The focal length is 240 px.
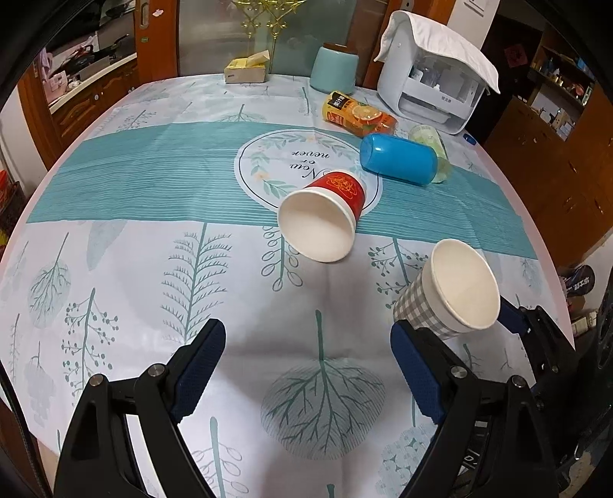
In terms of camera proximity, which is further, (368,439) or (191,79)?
(191,79)

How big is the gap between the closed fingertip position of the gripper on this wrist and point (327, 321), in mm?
70

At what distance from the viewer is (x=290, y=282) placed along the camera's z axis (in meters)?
0.21

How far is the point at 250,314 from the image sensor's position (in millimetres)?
188

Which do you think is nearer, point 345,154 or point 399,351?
point 399,351

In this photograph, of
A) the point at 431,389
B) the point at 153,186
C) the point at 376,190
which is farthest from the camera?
the point at 376,190

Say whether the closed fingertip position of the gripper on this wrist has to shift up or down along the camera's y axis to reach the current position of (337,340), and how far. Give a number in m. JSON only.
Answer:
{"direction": "down", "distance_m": 0.033}

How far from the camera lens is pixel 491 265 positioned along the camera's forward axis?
27.4 cm

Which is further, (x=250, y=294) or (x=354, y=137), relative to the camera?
(x=354, y=137)

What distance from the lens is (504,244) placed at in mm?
308

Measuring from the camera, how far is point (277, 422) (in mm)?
147

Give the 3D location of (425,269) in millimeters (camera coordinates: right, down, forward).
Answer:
(84, 7, 150)

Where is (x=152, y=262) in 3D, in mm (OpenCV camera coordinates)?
(-147, 2, 194)

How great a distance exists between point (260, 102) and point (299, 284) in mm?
395

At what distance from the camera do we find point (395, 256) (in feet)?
0.81

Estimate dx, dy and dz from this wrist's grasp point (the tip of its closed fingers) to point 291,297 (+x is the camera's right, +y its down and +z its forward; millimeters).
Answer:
(-12, -3, 71)

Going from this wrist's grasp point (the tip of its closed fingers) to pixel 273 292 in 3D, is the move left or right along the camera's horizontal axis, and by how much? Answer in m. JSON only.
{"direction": "left", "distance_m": 0.027}

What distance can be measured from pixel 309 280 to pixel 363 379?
0.10 metres

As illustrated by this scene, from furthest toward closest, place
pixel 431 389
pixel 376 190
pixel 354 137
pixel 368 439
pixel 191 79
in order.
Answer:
1. pixel 191 79
2. pixel 354 137
3. pixel 376 190
4. pixel 368 439
5. pixel 431 389

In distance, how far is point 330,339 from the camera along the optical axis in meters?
0.19

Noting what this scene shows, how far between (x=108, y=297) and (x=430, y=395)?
25.4cm

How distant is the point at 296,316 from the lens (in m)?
0.19

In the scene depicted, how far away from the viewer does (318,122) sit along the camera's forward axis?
376 millimetres

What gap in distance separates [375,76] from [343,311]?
73.3 cm

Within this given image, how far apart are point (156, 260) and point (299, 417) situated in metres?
0.19

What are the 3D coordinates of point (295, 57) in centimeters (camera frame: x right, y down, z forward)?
(-2.9, -61.3, 52.0)
